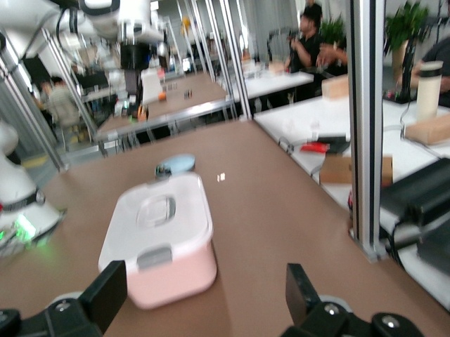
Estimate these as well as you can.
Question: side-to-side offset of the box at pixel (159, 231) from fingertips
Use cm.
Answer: With respect to the gripper tips, the lateral displacement of the box at pixel (159, 231) is 12.6 centimeters to the left.

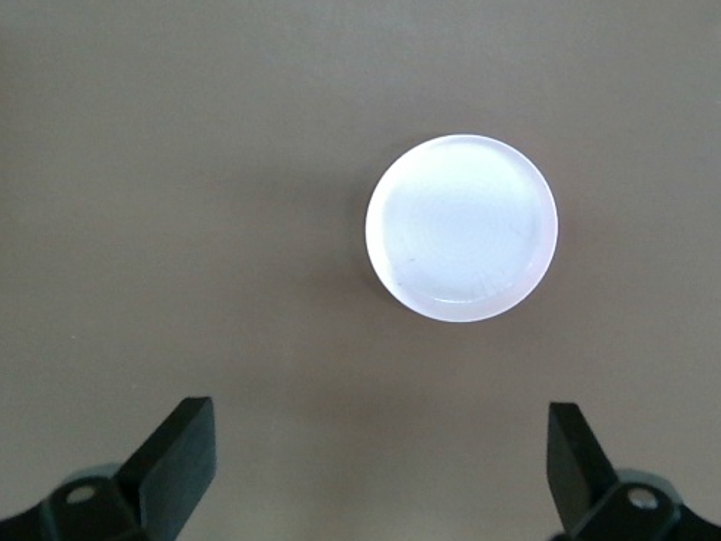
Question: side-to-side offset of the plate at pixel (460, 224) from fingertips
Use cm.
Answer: With respect to the gripper tips, the lateral displacement of the plate at pixel (460, 224) is 5.1 centimeters to the right.

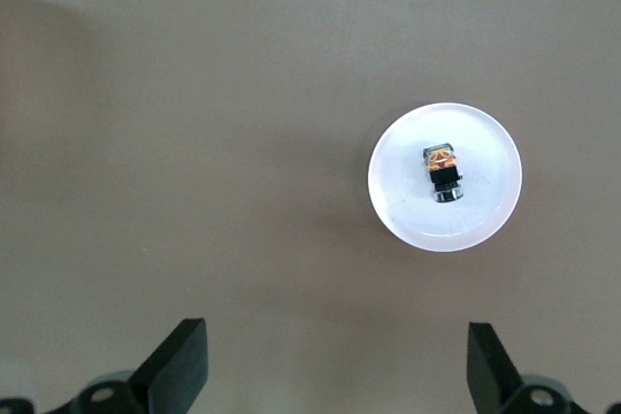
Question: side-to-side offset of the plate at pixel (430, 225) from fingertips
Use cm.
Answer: With respect to the gripper tips, the lateral displacement of the plate at pixel (430, 225) is 9.1 centimeters to the right.

